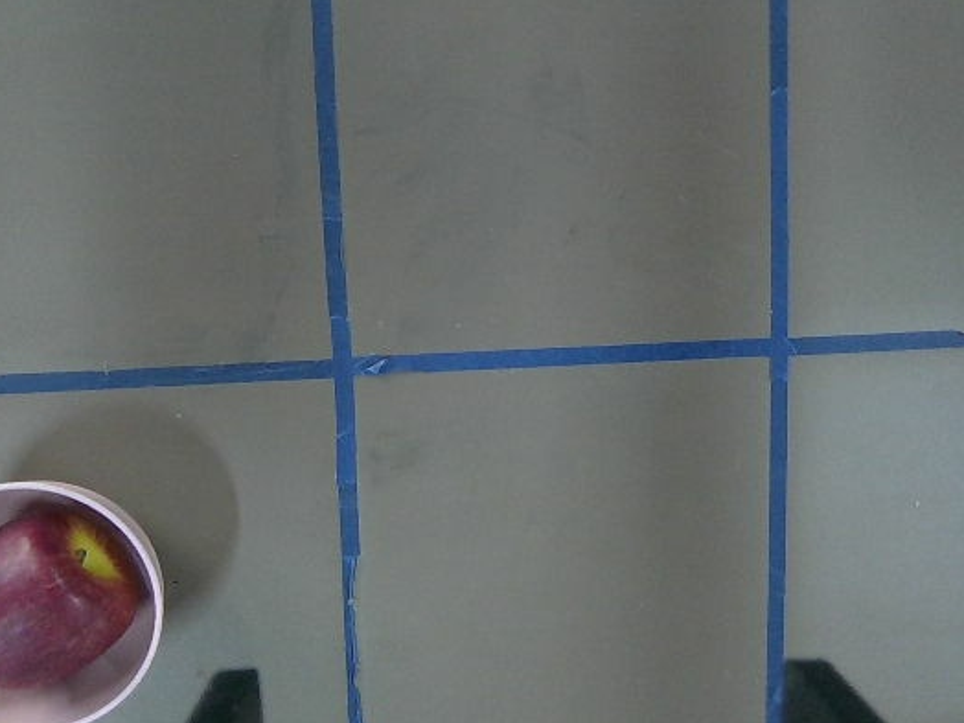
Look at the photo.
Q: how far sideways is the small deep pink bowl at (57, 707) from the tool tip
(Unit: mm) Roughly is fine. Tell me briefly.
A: Should be 200 mm to the left.
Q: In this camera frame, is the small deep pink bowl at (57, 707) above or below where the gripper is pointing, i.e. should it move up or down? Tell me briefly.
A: Looks like down.
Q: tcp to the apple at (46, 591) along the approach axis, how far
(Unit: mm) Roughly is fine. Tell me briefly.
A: Around 202 mm to go.
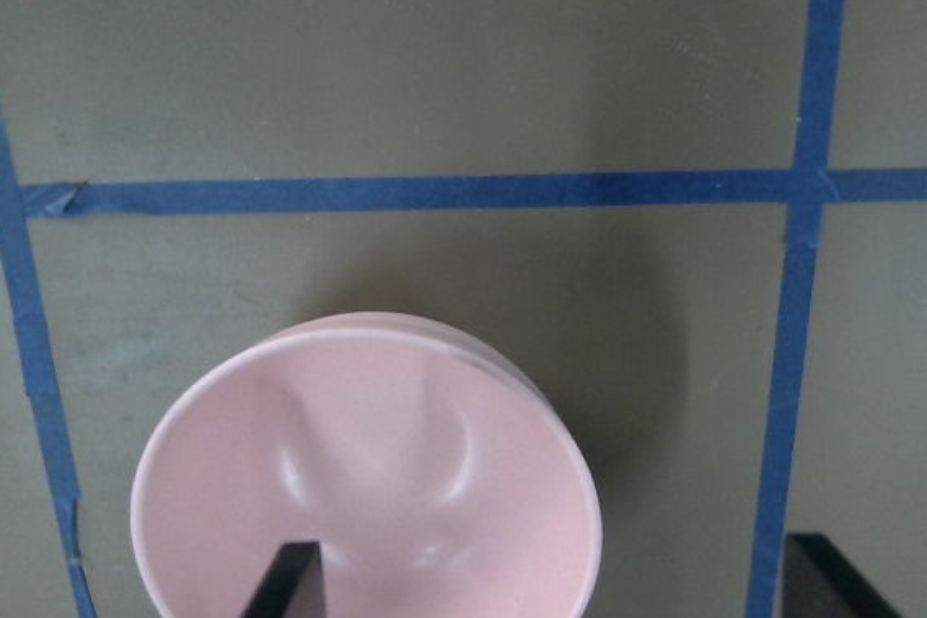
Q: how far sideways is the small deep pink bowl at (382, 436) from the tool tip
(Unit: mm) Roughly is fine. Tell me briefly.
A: Should be 48 mm to the left.
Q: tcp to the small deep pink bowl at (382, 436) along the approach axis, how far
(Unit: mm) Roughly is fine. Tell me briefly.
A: Around 82 mm to go.
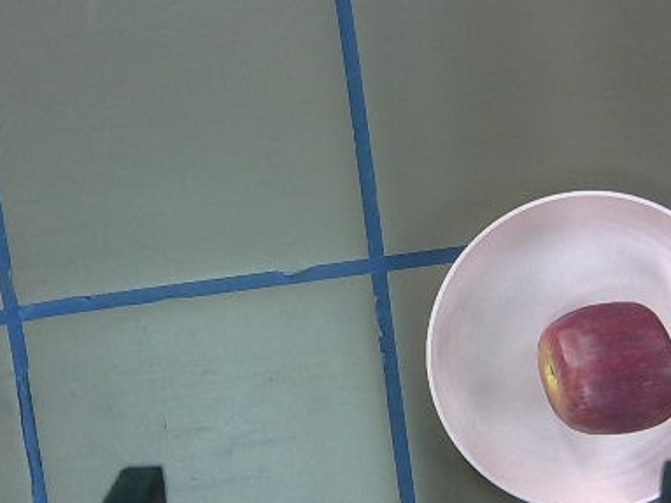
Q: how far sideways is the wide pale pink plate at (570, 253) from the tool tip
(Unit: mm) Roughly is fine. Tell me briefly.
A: Should be 116 mm to the right.
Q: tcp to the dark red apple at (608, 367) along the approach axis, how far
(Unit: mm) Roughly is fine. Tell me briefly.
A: Around 281 mm to go.
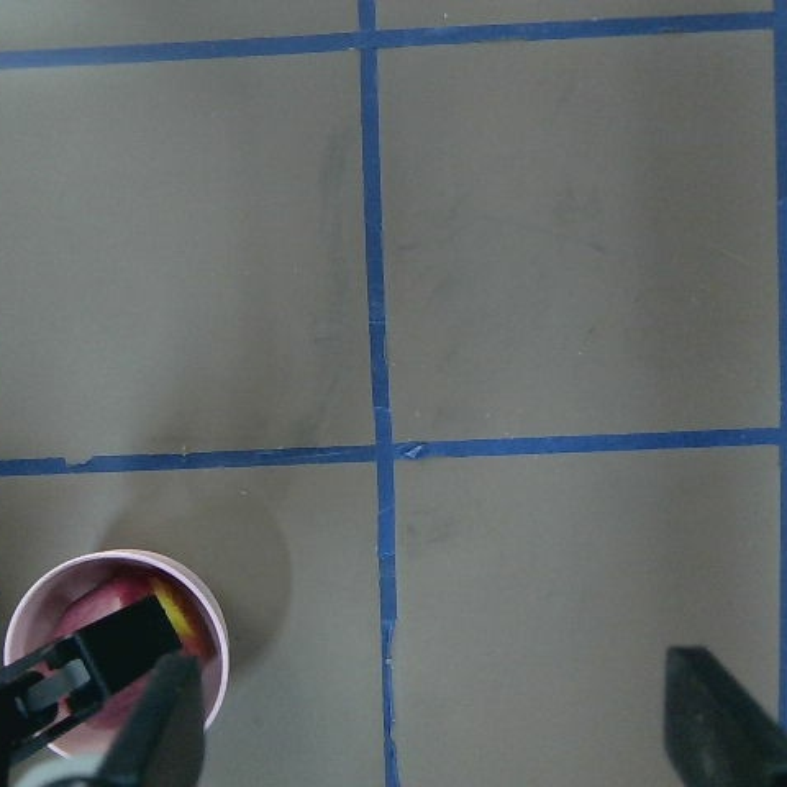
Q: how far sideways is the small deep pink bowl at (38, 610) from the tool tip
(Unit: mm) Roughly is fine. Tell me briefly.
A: Should be 193 mm to the left.
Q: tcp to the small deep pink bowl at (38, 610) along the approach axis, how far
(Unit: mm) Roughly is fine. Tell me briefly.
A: Around 238 mm to go.
